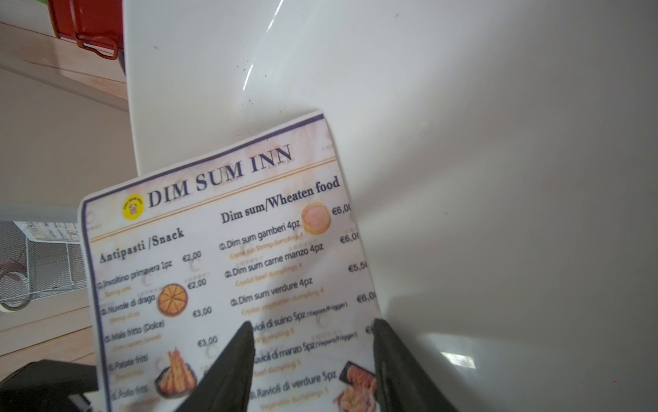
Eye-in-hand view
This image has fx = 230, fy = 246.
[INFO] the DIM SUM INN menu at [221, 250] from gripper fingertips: 5.8 cm
